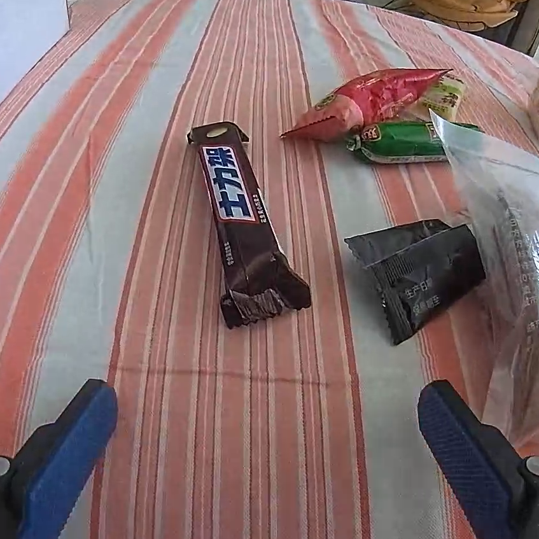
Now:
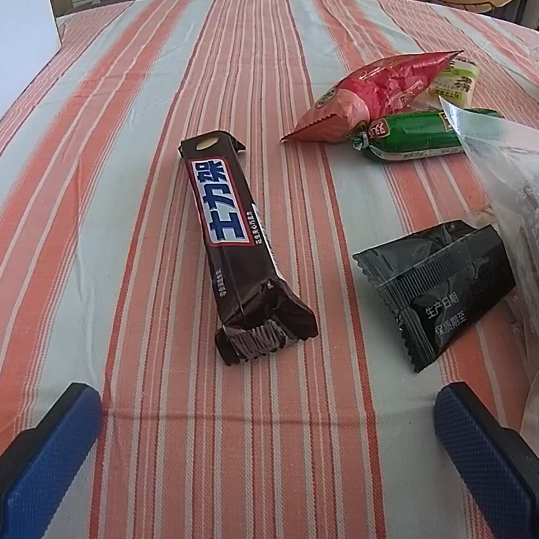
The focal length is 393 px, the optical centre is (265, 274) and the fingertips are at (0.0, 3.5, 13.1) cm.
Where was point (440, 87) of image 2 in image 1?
[428, 100]
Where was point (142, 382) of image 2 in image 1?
[150, 339]
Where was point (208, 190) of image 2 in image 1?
[218, 173]
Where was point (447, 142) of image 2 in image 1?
[431, 151]
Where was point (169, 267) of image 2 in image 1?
[177, 237]
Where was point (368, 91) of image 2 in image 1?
[363, 99]
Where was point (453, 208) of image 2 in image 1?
[432, 208]
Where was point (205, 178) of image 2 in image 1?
[215, 162]
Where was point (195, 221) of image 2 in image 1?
[203, 198]
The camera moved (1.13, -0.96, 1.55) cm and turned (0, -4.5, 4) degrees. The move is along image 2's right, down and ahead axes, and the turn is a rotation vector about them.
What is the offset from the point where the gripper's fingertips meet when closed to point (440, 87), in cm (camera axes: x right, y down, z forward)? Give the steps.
Match in image 1: (428, 100)
Lens distortion: too large to triangulate
Estimated depth ~ 20.8 cm
Right of the camera ~ 11.0 cm
Down from the camera ~ -11.7 cm
From the fingertips = (right, down, depth) - fingertips = (11.0, -11.7, 20.8) - (0.0, 3.5, 13.1) = (11.0, -15.2, 7.7) cm
Between the fingers? no
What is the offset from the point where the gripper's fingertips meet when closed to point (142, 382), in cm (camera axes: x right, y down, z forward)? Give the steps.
Match in image 1: (150, 339)
Lens distortion: too large to triangulate
Estimated depth ~ 11.6 cm
Right of the camera ~ -3.9 cm
Down from the camera ~ 3.4 cm
From the fingertips = (right, down, depth) - fingertips = (-3.9, 3.4, 11.6) - (0.0, 3.5, 13.1) = (-3.9, -0.1, -1.5) cm
Between the fingers? maybe
